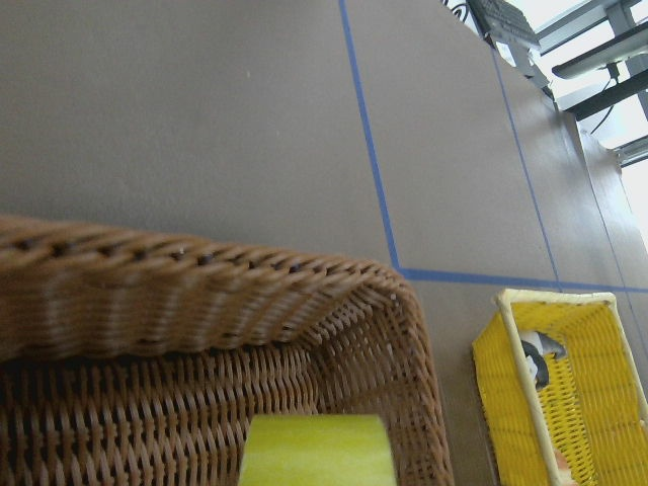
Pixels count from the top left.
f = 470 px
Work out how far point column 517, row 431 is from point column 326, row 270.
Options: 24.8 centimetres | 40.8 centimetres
24.8 centimetres
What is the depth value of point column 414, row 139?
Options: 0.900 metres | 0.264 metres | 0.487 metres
0.487 metres
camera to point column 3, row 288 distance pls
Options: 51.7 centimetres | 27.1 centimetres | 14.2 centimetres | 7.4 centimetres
14.2 centimetres
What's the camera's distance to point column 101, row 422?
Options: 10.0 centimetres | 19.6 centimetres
19.6 centimetres
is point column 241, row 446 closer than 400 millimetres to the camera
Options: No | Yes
Yes
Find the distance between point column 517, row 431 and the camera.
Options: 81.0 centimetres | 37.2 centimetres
37.2 centimetres
